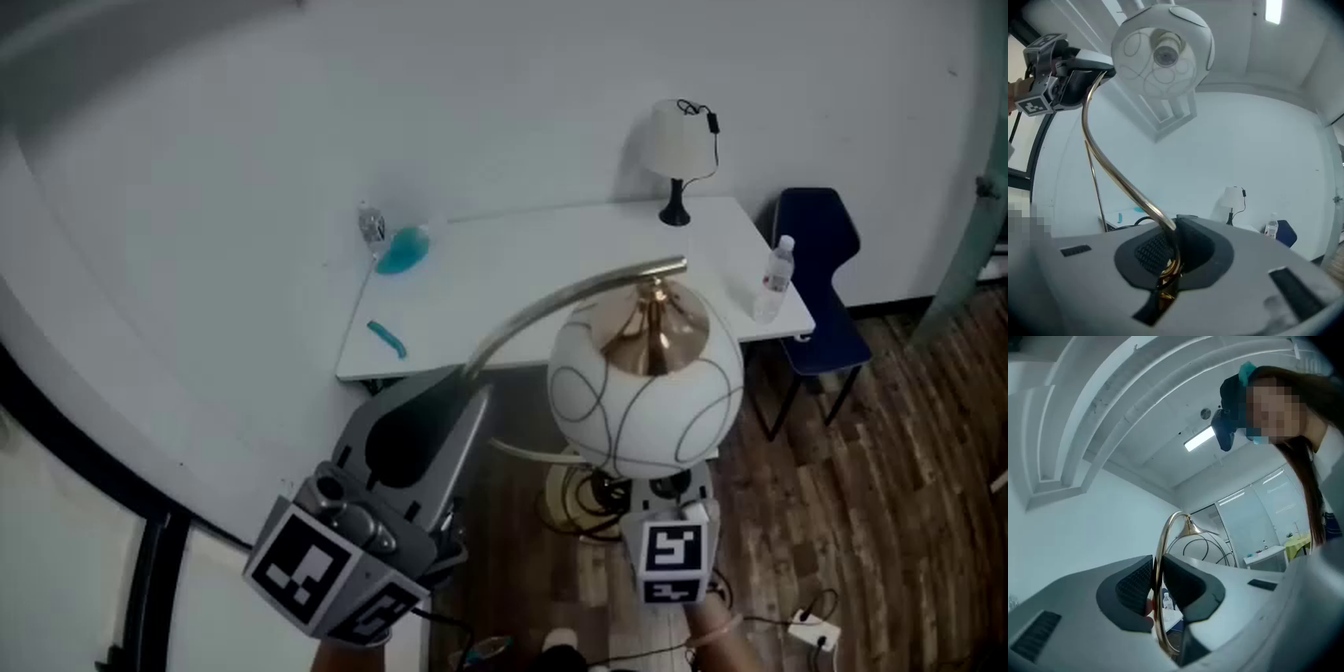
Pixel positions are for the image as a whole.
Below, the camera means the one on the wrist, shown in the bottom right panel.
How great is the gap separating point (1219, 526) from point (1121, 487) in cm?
243.1

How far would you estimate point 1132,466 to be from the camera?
1.929 metres

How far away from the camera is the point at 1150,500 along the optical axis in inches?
70.41

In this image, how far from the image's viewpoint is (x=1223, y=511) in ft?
7.836

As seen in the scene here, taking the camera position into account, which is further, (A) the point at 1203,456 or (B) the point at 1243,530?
(A) the point at 1203,456

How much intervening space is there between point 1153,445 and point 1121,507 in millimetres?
1413

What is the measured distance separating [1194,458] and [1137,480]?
149.0 centimetres

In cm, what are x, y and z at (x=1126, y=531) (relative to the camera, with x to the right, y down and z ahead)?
(-60.3, 34.6, 107.8)

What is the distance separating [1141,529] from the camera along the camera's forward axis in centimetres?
130.3

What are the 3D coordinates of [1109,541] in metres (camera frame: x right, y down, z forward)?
(-0.683, 0.403, 0.851)

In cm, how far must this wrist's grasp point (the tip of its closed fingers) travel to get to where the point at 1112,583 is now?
7.2

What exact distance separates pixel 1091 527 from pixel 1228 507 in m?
2.641

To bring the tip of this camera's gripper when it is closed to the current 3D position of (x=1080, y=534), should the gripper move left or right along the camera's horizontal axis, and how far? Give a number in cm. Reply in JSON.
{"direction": "left", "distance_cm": 84.3}

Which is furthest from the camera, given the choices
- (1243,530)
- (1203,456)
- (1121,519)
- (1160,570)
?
(1203,456)

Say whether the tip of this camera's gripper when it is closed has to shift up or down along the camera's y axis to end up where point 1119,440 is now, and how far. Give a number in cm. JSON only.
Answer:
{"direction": "up", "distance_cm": 47.9}

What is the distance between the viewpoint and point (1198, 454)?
2.293m

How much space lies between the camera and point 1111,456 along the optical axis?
1523mm

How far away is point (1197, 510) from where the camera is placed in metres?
2.686

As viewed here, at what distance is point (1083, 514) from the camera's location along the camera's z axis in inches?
28.63

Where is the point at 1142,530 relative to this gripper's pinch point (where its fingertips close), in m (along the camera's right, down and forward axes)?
(-0.458, 0.326, 1.200)

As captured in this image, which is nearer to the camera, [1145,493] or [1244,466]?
[1145,493]

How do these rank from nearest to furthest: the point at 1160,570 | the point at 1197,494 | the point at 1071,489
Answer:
the point at 1160,570 < the point at 1071,489 < the point at 1197,494

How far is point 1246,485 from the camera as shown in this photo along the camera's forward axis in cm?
214.4

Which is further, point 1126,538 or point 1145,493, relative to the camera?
point 1145,493

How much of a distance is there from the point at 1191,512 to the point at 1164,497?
856 millimetres

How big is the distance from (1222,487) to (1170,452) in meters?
1.519

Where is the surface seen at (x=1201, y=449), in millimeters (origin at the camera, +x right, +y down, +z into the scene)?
(629, -1278, 2197)
